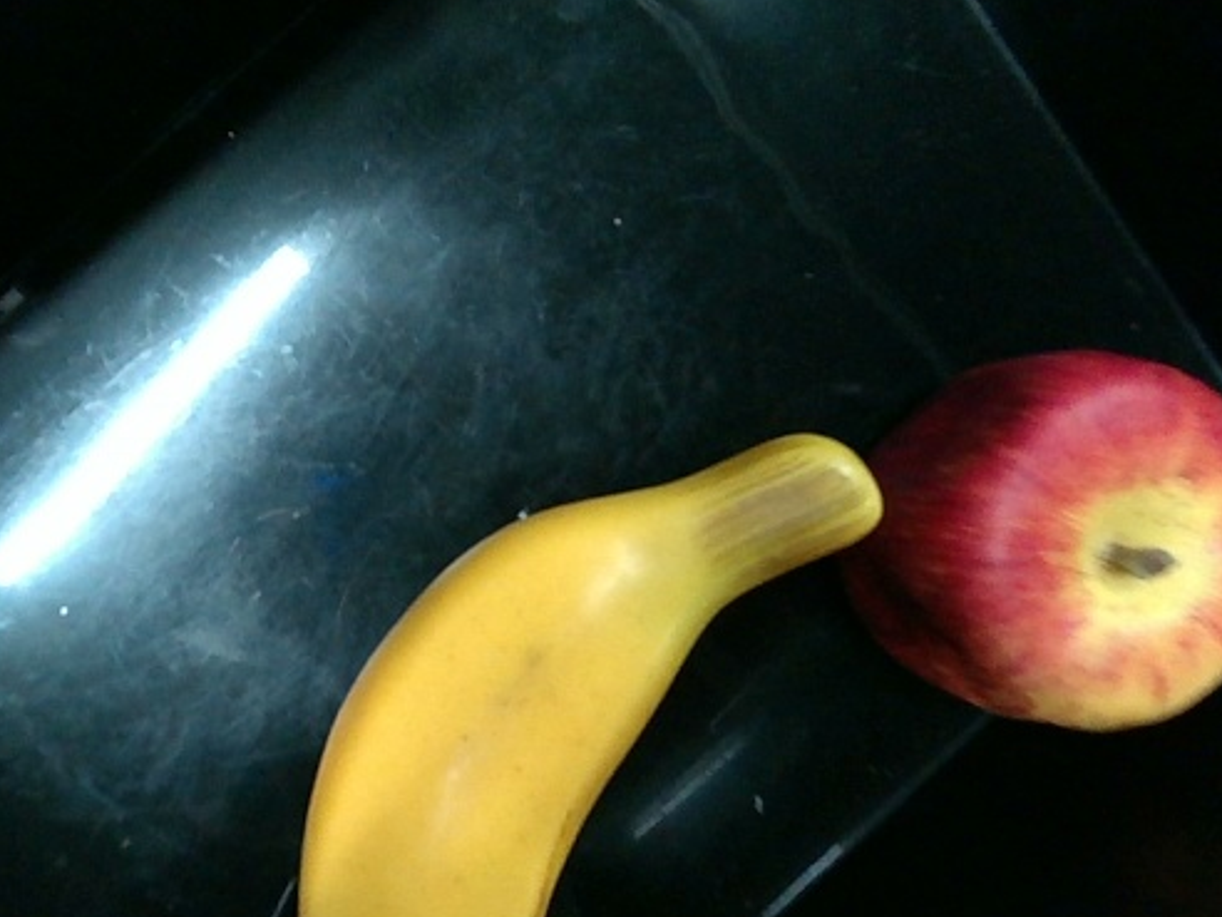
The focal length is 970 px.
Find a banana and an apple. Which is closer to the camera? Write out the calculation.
Banana: pixel (495, 711), depth: about 12.0 cm
Apple: pixel (1069, 562), depth: about 16.1 cm
Comparison: 12.0 < 16.1
Answer: banana
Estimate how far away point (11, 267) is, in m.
0.186
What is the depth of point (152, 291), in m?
0.194
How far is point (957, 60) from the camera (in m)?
0.213
